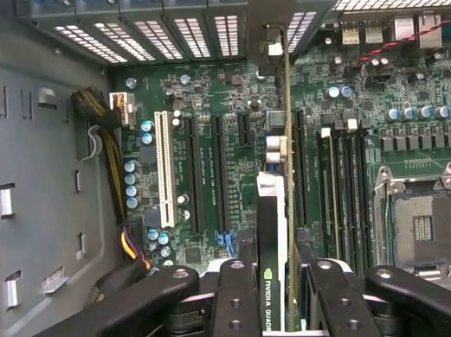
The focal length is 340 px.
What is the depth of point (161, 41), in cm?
20.7
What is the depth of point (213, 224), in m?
0.26
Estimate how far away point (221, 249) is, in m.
0.26
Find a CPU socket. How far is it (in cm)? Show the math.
Position in the image: (421, 225)
Opposite edges: (421, 192), (426, 265)
Size in the image = sqrt((426 - 421)^2 + (265 - 192)^2) = 73 px
True size: about 5.7 cm
Distance = focal length * true size / size in the image = 340 * 5.7 / 73 = 26.5 cm
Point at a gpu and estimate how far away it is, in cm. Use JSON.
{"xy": [273, 244], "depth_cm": 13.2}
